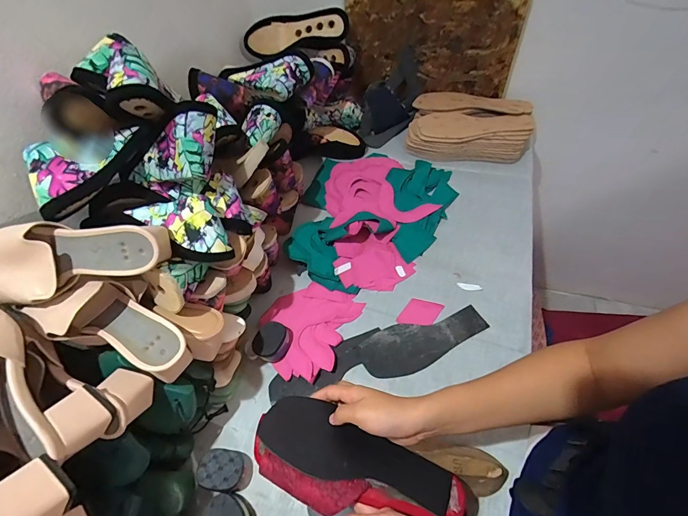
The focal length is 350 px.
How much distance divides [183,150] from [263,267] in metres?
0.224

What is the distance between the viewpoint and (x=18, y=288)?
1.242 ft

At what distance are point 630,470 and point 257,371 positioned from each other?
1.578ft

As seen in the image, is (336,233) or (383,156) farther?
(383,156)

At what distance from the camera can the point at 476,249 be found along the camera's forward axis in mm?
664

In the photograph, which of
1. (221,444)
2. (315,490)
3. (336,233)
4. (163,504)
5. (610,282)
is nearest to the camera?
(315,490)

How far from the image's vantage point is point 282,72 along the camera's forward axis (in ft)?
2.128

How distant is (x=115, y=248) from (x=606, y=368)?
52.9 cm

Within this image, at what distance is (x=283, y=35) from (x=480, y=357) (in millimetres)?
804

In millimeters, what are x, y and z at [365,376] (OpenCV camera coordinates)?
(33, 189, 554)

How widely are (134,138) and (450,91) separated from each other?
70.6 centimetres

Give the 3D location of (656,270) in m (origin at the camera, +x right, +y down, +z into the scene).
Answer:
(1.089, 0.046, 1.245)

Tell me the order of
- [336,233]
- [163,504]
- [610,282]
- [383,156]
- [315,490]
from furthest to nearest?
[610,282], [383,156], [336,233], [163,504], [315,490]

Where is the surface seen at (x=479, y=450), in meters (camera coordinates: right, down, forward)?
(0.183, 0.261, 0.473)

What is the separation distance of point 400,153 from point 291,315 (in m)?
0.462

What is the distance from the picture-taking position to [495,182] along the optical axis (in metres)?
0.762

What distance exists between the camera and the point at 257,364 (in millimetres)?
585

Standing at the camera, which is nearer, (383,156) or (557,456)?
(557,456)

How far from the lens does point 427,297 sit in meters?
0.619

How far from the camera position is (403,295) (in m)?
0.626

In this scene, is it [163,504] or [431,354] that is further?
[431,354]

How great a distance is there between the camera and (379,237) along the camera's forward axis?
0.687 m

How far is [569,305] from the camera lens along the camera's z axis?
1385mm
